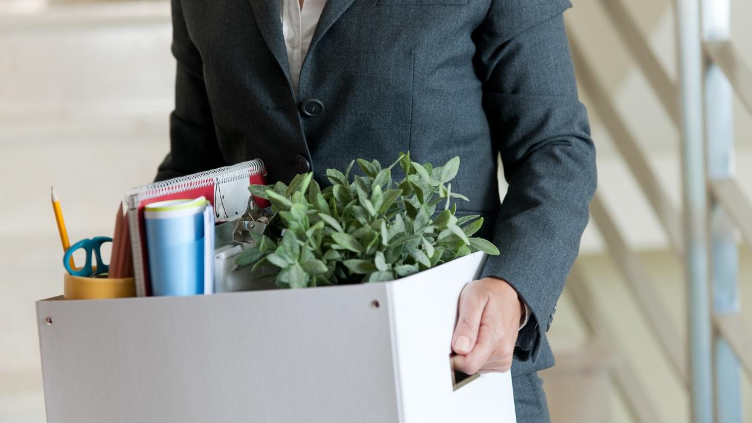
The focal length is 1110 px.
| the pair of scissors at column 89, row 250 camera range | 1.13 metres |
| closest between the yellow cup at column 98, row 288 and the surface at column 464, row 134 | the yellow cup at column 98, row 288 |
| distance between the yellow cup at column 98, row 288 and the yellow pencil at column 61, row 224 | 0.08 metres |
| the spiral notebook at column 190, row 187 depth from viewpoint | 1.14 metres |
